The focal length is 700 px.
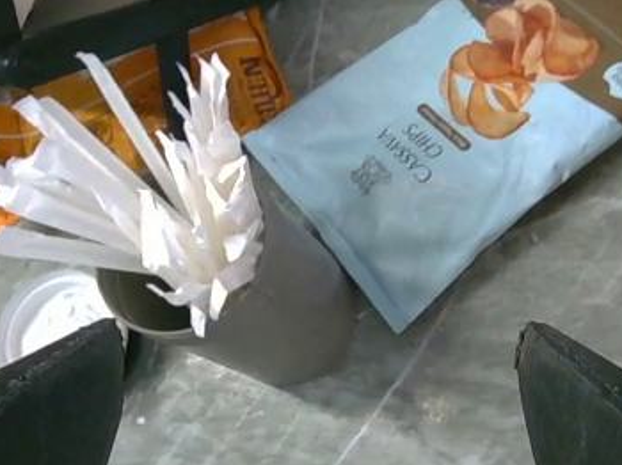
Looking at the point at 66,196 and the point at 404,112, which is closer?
the point at 66,196

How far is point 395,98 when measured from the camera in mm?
518

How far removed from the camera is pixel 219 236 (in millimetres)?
305

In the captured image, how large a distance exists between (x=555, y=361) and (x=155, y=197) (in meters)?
0.210

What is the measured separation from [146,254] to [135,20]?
206 millimetres

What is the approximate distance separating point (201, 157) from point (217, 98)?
41 mm

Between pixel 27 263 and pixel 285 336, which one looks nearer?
pixel 285 336

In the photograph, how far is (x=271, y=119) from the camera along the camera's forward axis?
542 millimetres

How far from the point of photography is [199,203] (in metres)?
0.303

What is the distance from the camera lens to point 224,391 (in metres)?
0.505

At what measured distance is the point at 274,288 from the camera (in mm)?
367

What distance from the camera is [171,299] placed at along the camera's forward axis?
0.986 ft

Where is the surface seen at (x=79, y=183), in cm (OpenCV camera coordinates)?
(-10.8, -2.3, 33.3)

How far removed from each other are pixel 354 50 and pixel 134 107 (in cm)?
18.0

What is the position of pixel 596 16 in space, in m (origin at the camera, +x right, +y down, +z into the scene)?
(0.191, -0.144, 0.460)

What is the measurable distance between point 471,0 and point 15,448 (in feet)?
1.604

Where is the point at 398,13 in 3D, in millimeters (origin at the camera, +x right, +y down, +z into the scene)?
(72, -177, 566)

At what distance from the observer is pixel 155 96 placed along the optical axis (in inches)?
21.60

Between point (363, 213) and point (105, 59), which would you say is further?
point (363, 213)

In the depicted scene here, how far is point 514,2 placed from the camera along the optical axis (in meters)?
0.493

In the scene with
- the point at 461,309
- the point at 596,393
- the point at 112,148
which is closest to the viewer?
the point at 596,393

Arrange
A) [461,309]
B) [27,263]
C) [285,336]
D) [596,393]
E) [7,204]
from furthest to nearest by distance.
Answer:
[27,263], [461,309], [285,336], [7,204], [596,393]

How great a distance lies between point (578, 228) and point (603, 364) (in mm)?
365
